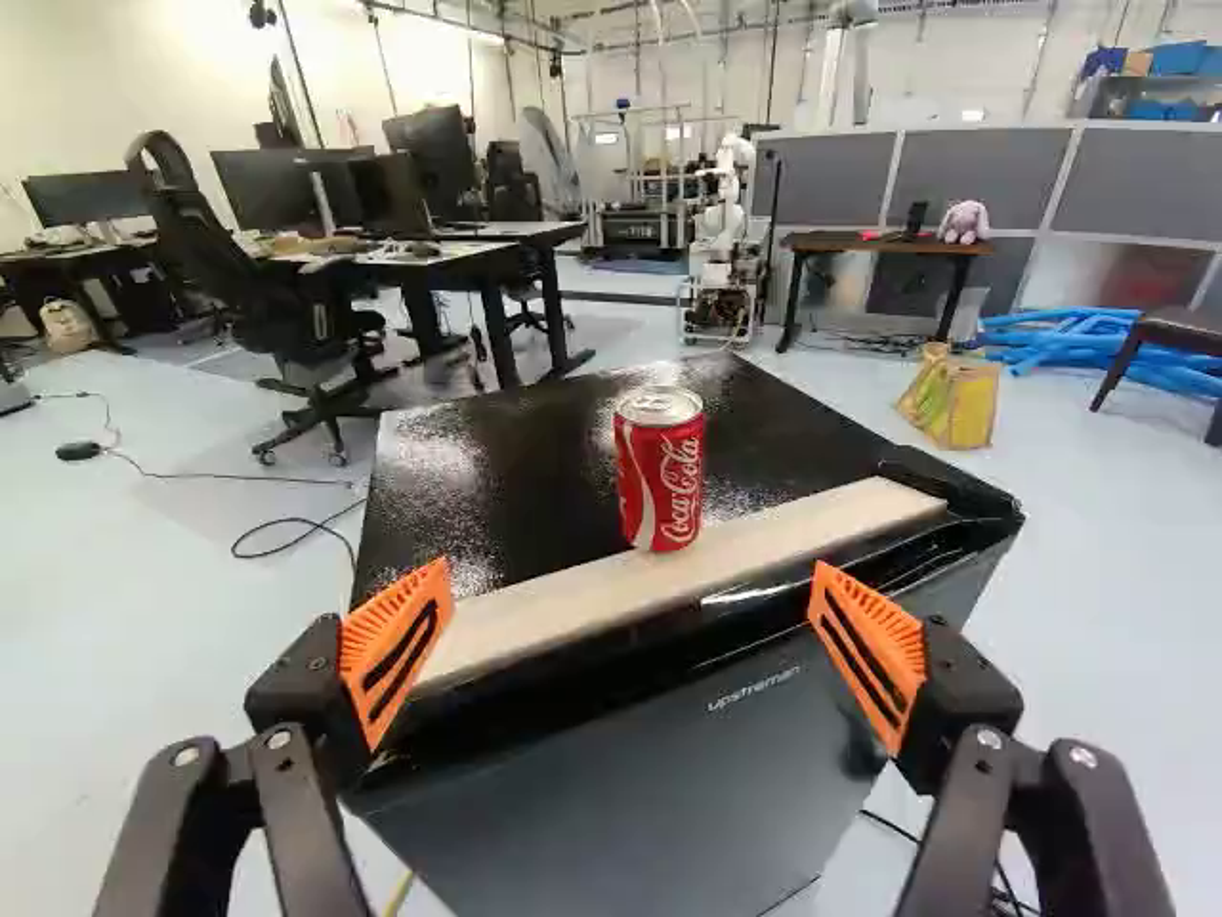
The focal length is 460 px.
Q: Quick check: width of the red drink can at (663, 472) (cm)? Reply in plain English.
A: The real-world width of the red drink can at (663, 472) is close to 5 cm.
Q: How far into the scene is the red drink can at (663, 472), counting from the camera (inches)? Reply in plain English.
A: The red drink can at (663, 472) lies at roughly 11 in from the camera.
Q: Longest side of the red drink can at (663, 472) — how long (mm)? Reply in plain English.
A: In the real world, the longest dimension of the red drink can at (663, 472) is about 110 mm.
